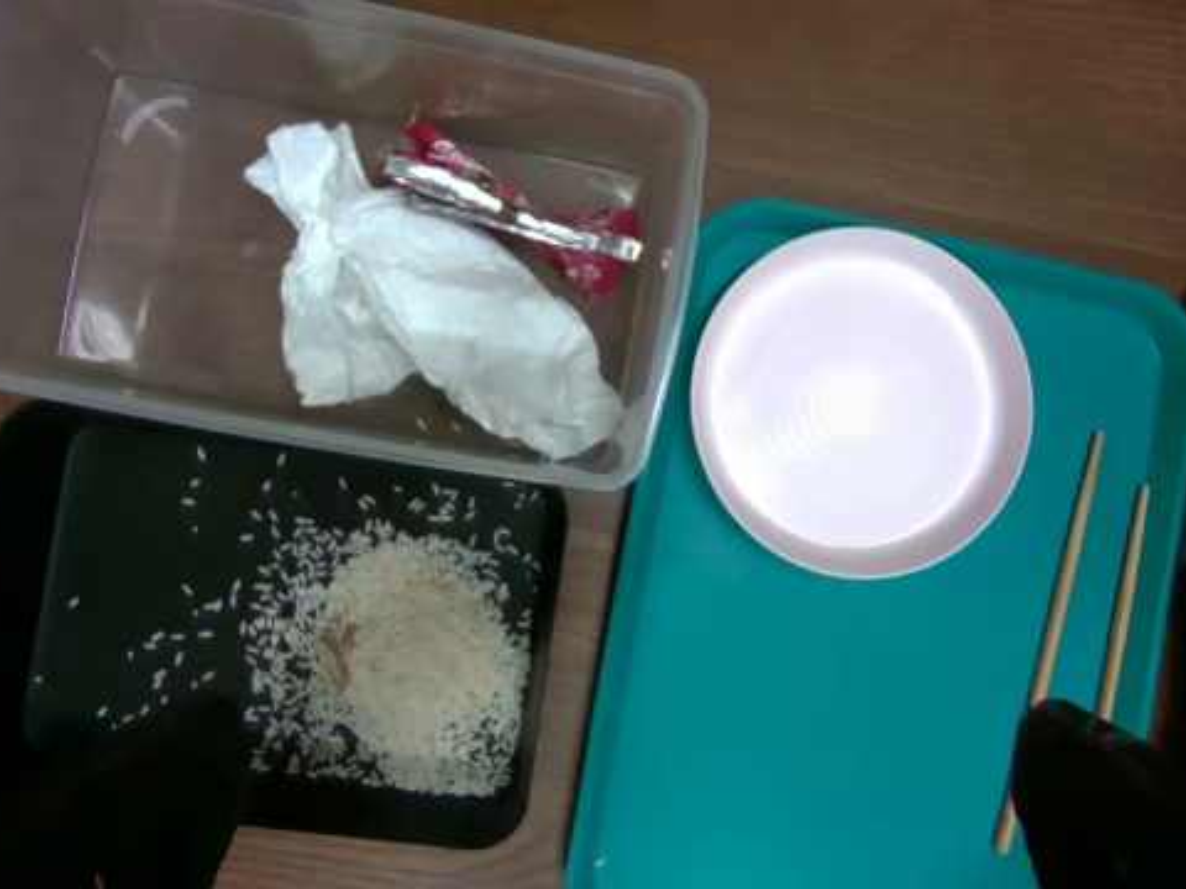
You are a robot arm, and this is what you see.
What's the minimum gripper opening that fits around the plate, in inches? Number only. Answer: 7.3
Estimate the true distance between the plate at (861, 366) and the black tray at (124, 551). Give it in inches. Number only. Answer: 15.7
